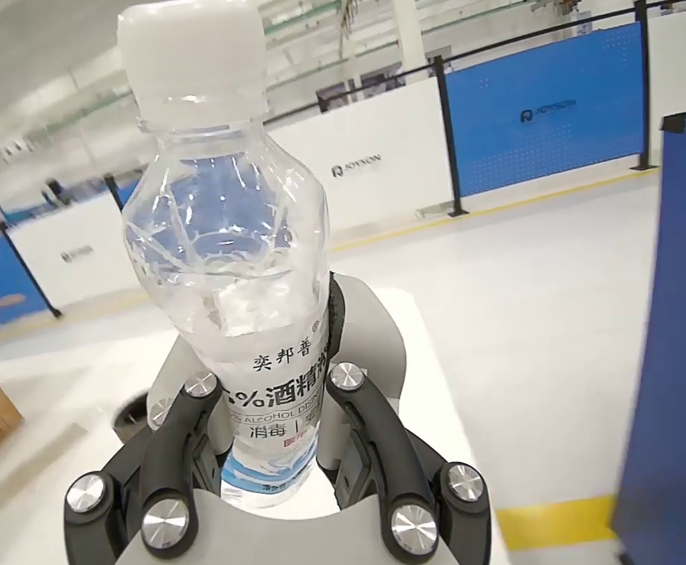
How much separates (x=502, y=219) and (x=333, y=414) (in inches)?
110.45

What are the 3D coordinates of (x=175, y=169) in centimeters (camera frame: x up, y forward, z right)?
(2.7, 7.8, -4.1)

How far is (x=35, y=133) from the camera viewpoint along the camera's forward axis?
3669 millimetres

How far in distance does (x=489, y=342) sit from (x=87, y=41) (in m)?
4.92

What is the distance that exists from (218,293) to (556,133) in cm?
324.5

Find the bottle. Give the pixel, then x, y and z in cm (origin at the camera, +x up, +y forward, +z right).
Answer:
(229, 269), at (0.3, 8.1, -2.9)

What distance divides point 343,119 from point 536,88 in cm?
141.0

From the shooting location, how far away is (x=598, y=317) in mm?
1373

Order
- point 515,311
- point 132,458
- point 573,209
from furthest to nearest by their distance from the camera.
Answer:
point 573,209
point 515,311
point 132,458

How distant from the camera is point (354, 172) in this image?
2836 millimetres

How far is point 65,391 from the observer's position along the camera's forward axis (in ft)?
1.46

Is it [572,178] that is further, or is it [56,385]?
[572,178]

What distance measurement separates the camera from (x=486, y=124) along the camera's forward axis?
266.1 cm

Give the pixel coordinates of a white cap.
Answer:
[191, 46]

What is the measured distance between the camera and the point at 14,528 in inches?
9.57

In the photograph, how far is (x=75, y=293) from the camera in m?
3.30

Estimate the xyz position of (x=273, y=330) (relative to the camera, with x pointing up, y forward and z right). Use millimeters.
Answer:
(-12, 87, -19)

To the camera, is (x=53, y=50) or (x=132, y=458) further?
(x=53, y=50)

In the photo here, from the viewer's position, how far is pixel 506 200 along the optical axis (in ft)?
9.53
